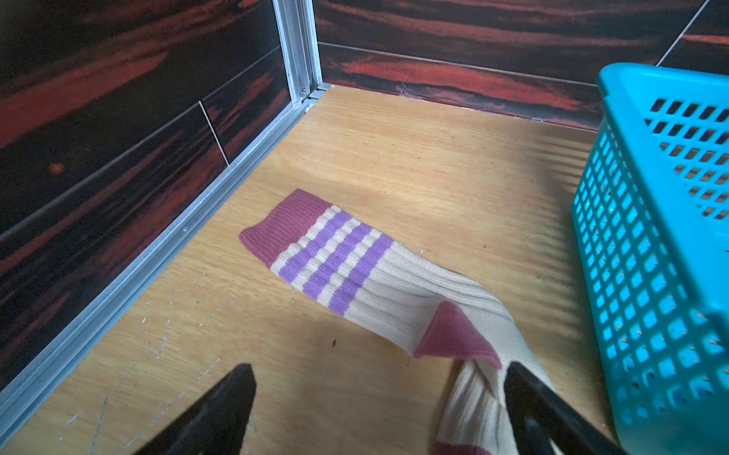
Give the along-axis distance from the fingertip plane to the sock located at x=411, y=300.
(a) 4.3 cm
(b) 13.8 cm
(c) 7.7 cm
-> c
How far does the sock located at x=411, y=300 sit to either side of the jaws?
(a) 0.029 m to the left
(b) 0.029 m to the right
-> b
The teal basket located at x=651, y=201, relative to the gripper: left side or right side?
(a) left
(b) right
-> b
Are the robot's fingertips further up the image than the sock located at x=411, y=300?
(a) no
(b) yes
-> a
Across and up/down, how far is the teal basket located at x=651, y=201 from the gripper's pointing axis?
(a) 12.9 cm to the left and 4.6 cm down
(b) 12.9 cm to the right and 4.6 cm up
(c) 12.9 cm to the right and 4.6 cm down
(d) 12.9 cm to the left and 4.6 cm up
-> b
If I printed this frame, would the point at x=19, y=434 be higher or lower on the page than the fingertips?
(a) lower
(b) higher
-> a
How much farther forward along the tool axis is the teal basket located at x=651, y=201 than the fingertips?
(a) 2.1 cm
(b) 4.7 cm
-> b
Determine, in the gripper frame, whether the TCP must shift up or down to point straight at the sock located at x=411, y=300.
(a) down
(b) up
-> a
